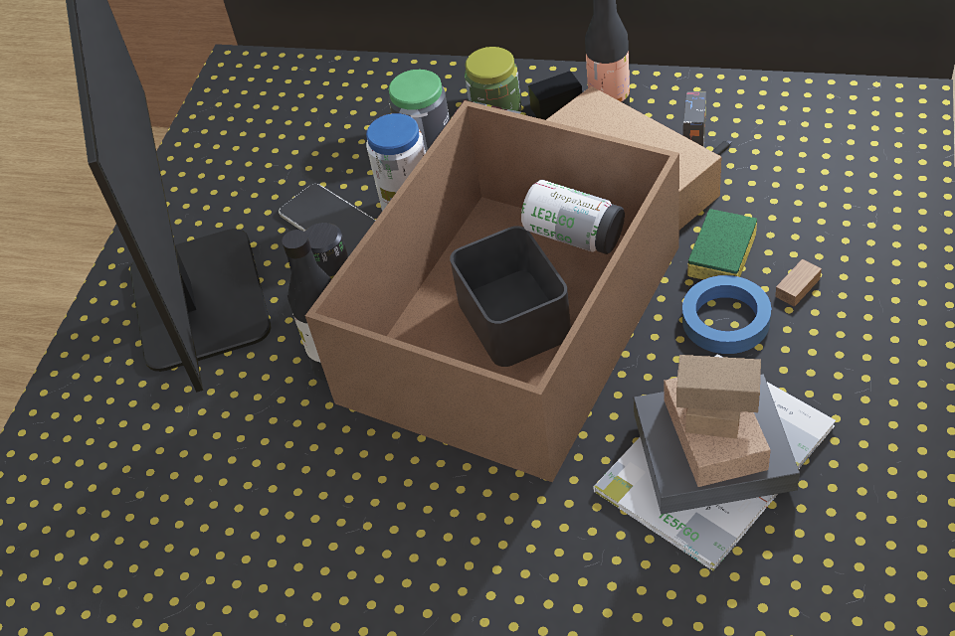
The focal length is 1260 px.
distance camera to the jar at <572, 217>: 1.6 metres.
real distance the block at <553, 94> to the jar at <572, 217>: 0.4 metres.
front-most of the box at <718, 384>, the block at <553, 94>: The box.
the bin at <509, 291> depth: 1.7 metres.
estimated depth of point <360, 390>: 1.5 metres.
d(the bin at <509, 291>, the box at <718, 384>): 0.4 metres.
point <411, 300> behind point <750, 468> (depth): 0.3 metres.
